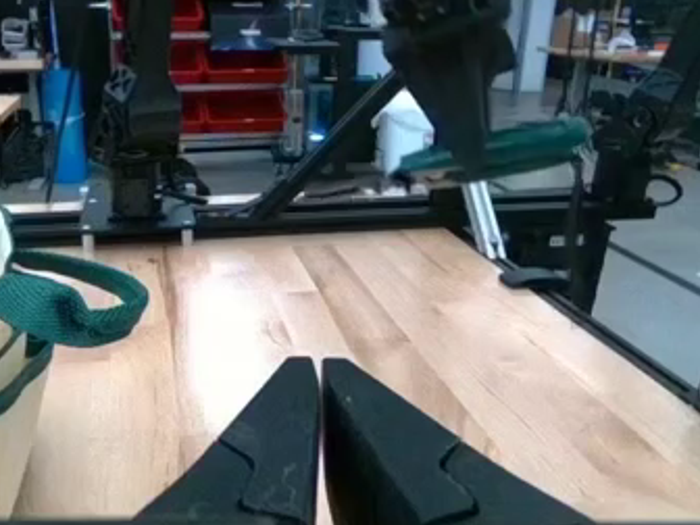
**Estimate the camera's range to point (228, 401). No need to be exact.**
That's 44cm.

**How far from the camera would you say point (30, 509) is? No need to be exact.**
Roughly 33cm.

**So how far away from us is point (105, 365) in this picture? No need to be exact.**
About 47cm from the camera.

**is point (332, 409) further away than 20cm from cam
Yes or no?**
No.

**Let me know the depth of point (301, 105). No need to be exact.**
Roughly 326cm from the viewpoint.

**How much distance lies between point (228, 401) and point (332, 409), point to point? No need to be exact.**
37cm or so.

